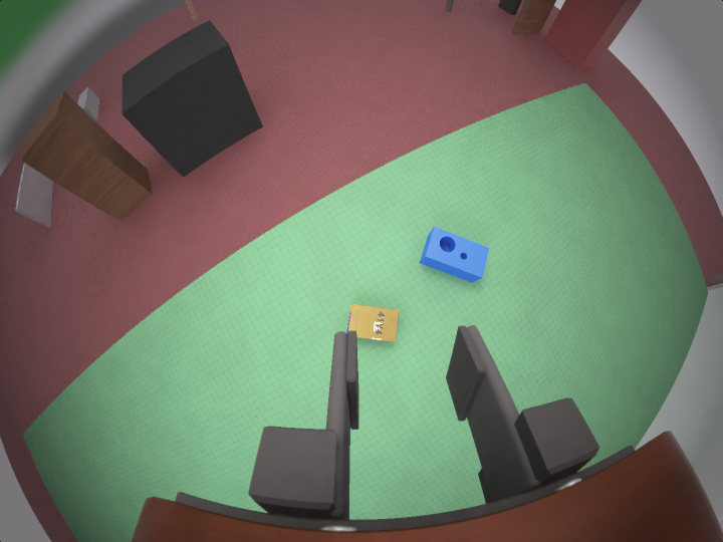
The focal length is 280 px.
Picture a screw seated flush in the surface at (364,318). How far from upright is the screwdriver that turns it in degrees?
0
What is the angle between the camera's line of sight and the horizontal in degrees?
78
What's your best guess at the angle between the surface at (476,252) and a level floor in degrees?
0
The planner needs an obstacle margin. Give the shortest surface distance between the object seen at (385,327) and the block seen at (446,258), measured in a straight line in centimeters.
7
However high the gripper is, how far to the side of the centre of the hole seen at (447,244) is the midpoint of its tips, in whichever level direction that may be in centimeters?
15
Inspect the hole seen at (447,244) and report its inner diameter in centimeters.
2
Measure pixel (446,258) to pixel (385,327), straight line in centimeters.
11
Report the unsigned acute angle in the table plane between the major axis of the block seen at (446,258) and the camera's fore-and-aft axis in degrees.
72
